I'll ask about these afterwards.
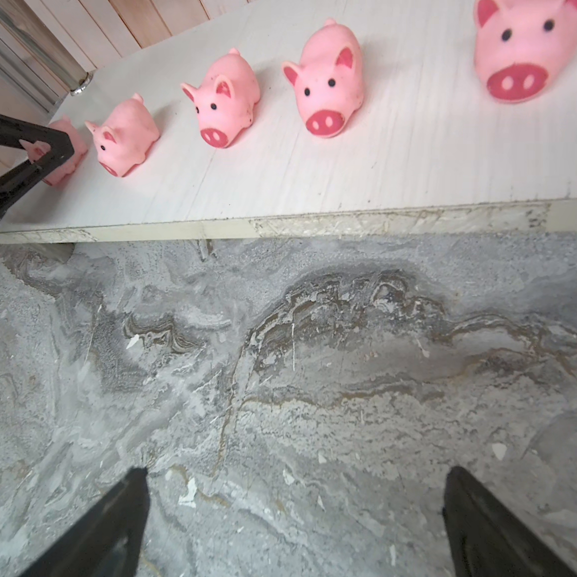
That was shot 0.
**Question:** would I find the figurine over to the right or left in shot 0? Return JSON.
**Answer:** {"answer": "left"}

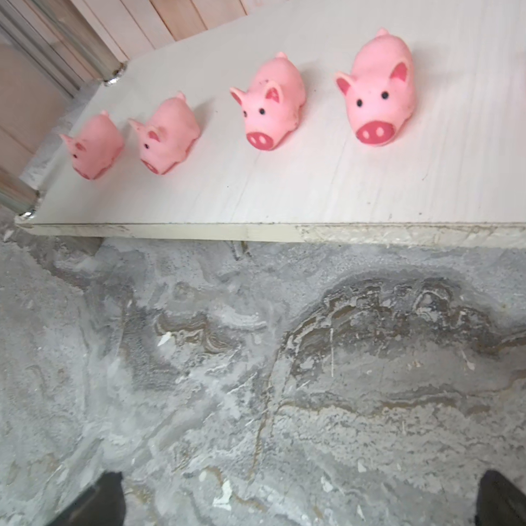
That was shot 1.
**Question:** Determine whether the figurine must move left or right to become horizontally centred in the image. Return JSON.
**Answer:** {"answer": "right"}

